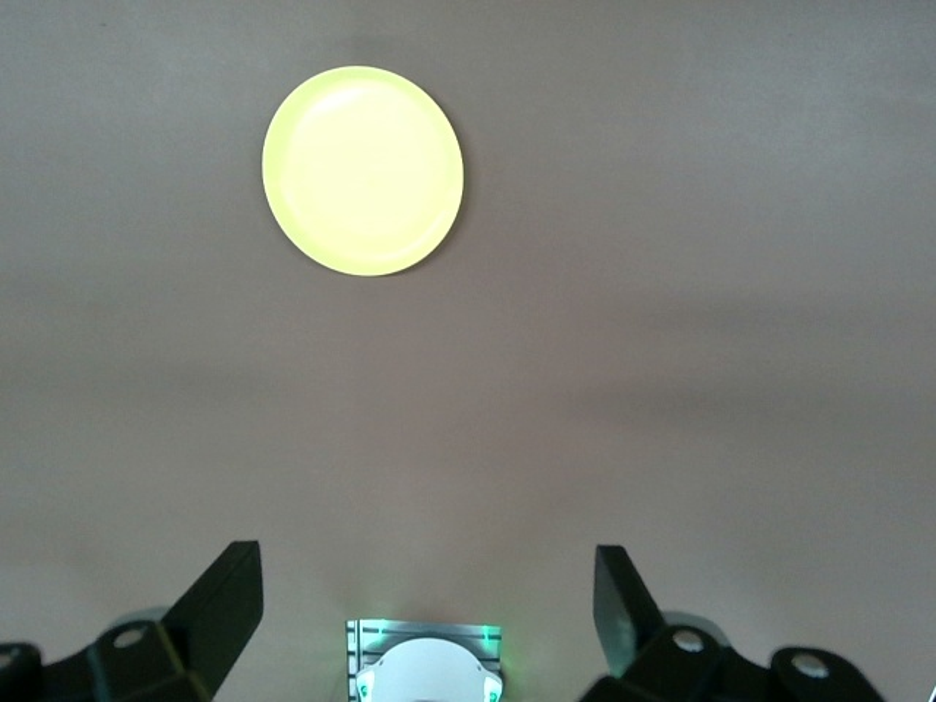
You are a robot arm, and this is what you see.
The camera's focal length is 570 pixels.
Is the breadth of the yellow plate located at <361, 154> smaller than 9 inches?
yep

